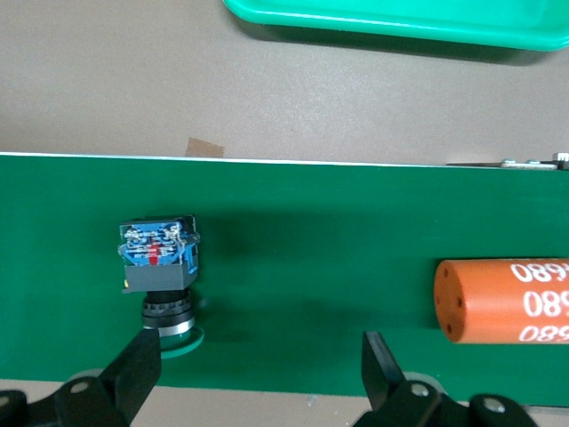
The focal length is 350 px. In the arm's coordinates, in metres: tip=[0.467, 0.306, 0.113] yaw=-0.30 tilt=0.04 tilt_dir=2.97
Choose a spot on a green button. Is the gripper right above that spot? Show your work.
Green button: pixel (160, 267)
Going straight down, the gripper lands at: (272, 302)
Offset right in the image ≈ -0.055 m
Offset up in the image ≈ 0.031 m
Image right, in the arm's axes = (cos(yaw), sin(yaw)) = (cos(-0.30), sin(-0.30)) = (0.955, -0.296)
Image up, in the arm's axes = (-sin(yaw), cos(yaw)) = (0.296, 0.955)
Move = offset right × image right + offset up × image up = -0.055 × (0.955, -0.296) + 0.031 × (0.296, 0.955) = (-0.043, 0.046) m
Goal = tip + move = (0.467, 0.306) + (-0.043, 0.046) = (0.424, 0.352) m
Length of the move = √((-0.043)² + 0.046²) = 0.063 m
Lined up (within 0.02 m)? 0.063 ≥ 0.02, so no
